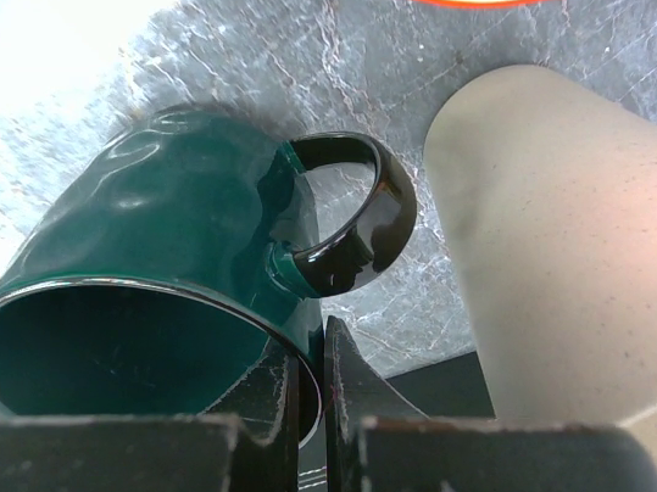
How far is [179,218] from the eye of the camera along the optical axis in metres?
0.11

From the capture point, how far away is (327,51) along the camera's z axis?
158mm

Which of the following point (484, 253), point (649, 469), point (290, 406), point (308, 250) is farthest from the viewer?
point (484, 253)

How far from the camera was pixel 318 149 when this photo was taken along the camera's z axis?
5.71 inches

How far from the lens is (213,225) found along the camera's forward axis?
110 mm

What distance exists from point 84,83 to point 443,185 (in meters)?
0.12

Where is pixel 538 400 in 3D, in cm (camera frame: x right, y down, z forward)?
(4.1, 3.0, 9.3)

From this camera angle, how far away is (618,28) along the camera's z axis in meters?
0.17

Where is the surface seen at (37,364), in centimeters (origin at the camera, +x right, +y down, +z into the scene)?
(-8.1, 3.3, 12.9)

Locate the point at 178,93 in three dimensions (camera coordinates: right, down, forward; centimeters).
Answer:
(-5.0, -5.1, 16.0)

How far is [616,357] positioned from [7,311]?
0.13 metres

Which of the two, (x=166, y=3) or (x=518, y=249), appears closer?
(x=518, y=249)

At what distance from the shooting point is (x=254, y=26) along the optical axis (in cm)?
15.0

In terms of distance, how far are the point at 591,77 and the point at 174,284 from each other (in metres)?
0.17

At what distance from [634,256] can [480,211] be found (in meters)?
0.05

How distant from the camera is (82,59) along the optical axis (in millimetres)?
149

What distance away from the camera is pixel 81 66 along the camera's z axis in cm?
15.0

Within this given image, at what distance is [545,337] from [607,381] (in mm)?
17

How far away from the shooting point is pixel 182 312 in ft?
0.55

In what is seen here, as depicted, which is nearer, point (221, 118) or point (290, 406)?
point (290, 406)

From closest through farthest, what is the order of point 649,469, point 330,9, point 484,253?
1. point 649,469
2. point 484,253
3. point 330,9

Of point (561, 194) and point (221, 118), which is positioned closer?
point (561, 194)

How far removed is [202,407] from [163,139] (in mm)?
85
